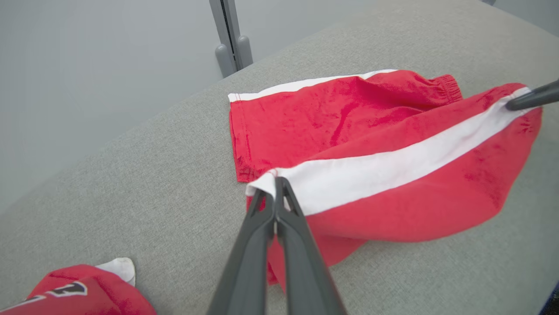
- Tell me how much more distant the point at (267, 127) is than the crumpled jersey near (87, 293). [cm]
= 13.2
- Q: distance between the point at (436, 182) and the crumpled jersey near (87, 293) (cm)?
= 30.6
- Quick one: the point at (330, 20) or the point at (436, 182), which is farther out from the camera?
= point at (330, 20)
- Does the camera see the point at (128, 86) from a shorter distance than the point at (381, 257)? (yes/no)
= no
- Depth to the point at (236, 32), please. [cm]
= 59.8
